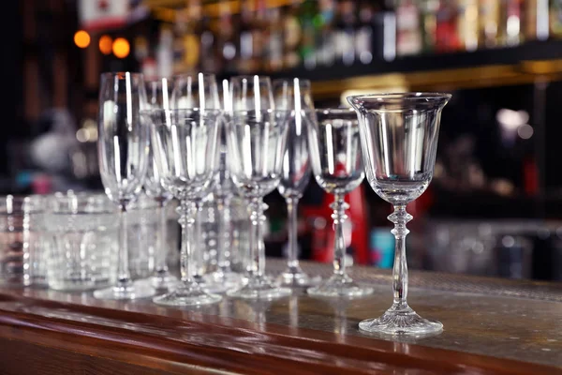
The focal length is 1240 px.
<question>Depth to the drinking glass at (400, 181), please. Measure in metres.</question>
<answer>Roughly 0.916 m from the viewpoint.</answer>
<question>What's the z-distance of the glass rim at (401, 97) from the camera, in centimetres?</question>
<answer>It's about 89.8 cm away.</answer>
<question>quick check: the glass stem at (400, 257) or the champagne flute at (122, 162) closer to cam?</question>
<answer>That's the glass stem.</answer>
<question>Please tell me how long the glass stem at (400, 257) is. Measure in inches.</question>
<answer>3.1 in end to end.</answer>
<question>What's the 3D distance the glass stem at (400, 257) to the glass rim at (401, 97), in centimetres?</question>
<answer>Best guess: 12.0 cm.</answer>
